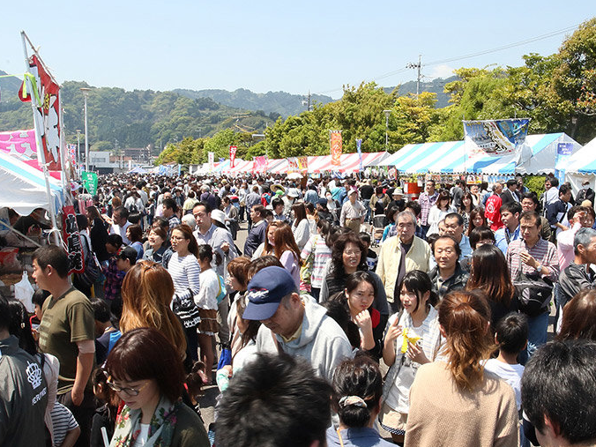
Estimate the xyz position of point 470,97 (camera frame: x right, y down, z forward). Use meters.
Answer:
(12.34, -9.02, 41.84)

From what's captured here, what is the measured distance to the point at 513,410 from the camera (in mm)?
2381

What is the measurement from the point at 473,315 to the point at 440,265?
7.75 feet

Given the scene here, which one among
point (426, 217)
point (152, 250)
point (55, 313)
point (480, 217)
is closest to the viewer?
point (55, 313)

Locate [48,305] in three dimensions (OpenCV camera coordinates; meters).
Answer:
(-1.67, 0.56, 4.27)

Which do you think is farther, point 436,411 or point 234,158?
point 234,158

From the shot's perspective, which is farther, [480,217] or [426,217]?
[426,217]

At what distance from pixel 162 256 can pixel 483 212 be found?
856cm

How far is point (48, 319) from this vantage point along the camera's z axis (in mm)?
4023

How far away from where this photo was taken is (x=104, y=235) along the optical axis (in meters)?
11.1

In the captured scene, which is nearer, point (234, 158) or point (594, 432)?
point (594, 432)

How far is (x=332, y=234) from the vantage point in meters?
6.59

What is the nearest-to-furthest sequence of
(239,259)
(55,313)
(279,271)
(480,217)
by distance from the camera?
1. (279,271)
2. (55,313)
3. (239,259)
4. (480,217)

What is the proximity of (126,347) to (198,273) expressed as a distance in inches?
145

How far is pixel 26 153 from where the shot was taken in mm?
13585

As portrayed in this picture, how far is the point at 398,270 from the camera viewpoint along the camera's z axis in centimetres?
585

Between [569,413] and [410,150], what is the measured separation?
28.8 metres

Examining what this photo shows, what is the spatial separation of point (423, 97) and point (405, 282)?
216ft

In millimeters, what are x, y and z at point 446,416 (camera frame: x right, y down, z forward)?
(615, 800, 2392)

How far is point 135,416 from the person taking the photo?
2555 millimetres

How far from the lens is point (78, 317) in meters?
3.95

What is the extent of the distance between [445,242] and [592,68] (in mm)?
29324

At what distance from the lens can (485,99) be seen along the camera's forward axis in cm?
3970
